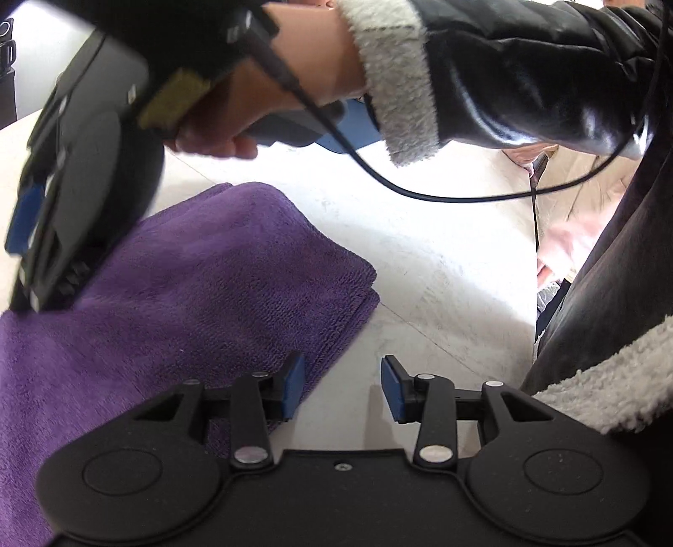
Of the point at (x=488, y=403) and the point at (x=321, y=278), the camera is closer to the point at (x=488, y=403).
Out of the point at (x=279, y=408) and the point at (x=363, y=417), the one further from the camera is the point at (x=363, y=417).
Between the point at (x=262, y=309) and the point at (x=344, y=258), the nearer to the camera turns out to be the point at (x=262, y=309).
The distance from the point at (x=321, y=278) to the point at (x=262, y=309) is five centimetres.
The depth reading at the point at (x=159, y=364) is thirteen centimetres.
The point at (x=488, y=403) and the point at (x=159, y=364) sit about fourteen centimetres from each other.
